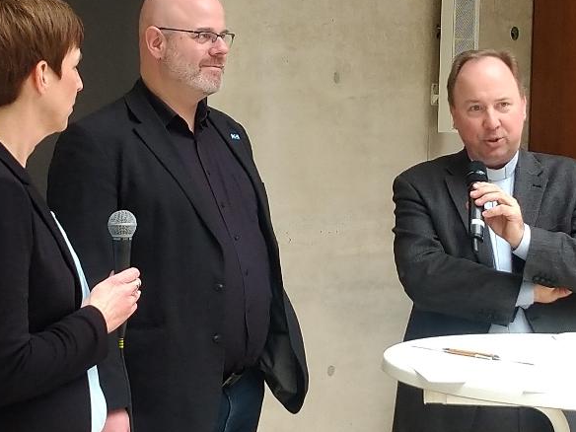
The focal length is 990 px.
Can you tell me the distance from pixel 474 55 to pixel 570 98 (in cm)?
244

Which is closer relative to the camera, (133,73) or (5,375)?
(5,375)

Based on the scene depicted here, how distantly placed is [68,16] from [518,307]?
1508mm

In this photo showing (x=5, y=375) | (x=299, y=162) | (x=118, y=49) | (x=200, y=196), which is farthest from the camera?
(x=299, y=162)

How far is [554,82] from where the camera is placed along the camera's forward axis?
17.4ft

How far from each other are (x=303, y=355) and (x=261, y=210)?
0.41 meters

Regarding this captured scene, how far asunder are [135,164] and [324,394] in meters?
2.53

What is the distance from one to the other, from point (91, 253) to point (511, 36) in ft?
11.8

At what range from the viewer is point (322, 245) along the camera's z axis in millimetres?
4600

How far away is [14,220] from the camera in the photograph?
64.8 inches

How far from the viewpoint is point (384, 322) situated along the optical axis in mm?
4893

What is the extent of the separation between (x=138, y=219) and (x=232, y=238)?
28cm

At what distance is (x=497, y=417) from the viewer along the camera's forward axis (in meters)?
2.67

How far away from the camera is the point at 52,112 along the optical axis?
184cm

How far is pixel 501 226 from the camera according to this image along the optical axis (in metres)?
2.69

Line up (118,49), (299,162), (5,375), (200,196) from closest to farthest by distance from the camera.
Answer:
(5,375)
(200,196)
(118,49)
(299,162)

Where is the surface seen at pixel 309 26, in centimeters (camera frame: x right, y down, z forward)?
(10, -86, 449)

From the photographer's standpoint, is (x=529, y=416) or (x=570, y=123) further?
(x=570, y=123)

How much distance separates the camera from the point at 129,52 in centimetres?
368

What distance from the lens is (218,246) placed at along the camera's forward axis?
247cm

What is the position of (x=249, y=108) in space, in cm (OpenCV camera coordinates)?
(-17, -47, 428)

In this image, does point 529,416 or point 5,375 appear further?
point 529,416

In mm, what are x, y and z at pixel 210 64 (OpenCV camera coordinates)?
(-204, -399, 2601)
